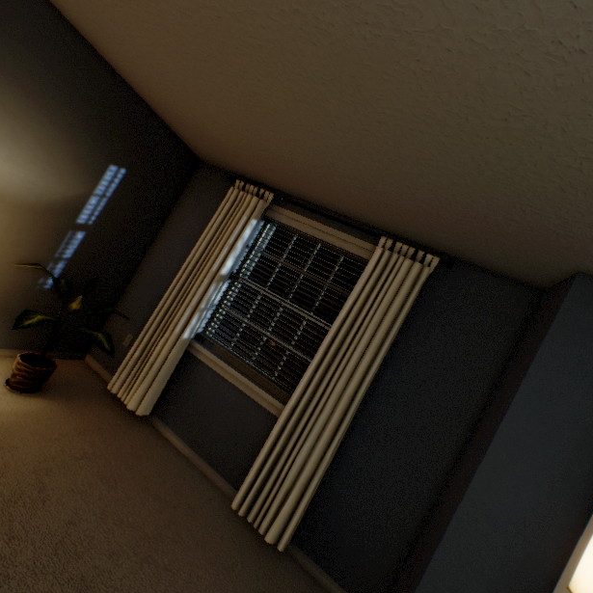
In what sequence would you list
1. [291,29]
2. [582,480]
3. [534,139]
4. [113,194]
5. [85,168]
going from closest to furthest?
[534,139]
[291,29]
[582,480]
[85,168]
[113,194]

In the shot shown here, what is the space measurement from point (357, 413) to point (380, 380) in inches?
11.8

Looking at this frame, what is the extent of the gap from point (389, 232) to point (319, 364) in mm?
1218

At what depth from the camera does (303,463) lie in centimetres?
218

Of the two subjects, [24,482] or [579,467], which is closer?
[579,467]

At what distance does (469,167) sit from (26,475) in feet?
9.28

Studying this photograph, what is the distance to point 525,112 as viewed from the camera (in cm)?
103

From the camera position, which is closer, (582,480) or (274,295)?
(582,480)

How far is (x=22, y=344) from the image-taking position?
269 centimetres

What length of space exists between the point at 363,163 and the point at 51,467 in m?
2.62

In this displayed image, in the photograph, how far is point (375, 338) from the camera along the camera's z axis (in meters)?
2.21

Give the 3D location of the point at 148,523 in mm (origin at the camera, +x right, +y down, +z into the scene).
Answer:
(-902, 1373, 1874)

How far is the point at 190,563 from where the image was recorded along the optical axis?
1780 millimetres

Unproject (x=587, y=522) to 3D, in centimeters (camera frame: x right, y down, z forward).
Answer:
(130, 101, 141)

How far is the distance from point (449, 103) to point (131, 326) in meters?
3.23

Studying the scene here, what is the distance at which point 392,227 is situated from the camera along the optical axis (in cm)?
242

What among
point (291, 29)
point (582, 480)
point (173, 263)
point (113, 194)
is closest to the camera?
point (291, 29)

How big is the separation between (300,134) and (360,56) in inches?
29.5

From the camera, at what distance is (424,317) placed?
7.64ft

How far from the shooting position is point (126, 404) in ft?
9.60

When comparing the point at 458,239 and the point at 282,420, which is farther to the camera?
the point at 282,420

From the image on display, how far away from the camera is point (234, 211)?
9.54 ft

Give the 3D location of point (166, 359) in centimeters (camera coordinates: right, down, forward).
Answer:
(-116, 55, 272)
